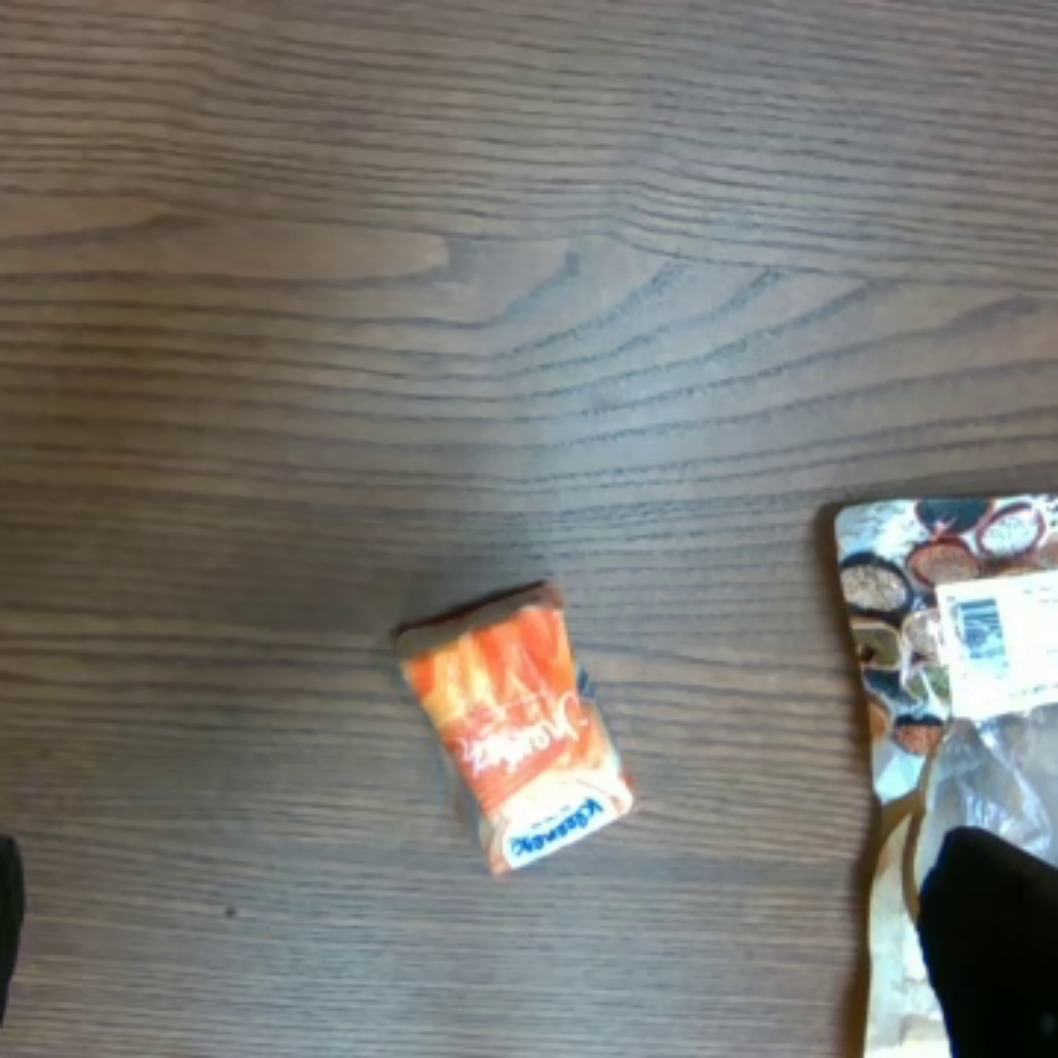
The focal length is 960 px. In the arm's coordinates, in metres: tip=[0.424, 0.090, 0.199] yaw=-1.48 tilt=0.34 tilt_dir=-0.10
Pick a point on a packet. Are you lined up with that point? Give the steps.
Packet: pixel (489, 662)
Where the gripper would land: (414, 560)
Gap right in the picture: about 0.021 m
Gap up in the picture: about -0.026 m
Picture right, in the arm's axes = (cos(yaw), sin(yaw)) = (cos(-1.48), sin(-1.48)) = (0.091, -0.996)
Picture up, in the arm's axes = (-sin(yaw), cos(yaw)) = (0.996, 0.091)
Move = gap right * picture right + gap up * picture up = 0.021 * (0.091, -0.996) + (-0.026) * (0.996, 0.091) = (-0.024, -0.023) m
Goal = tip + move = (0.424, 0.090) + (-0.024, -0.023) = (0.400, 0.067) m
Length of the move = sqrt((-0.024)^2 + (-0.023)^2) = 0.033 m
Lined up (within 0.02 m)? 0.033 >= 0.02, so no
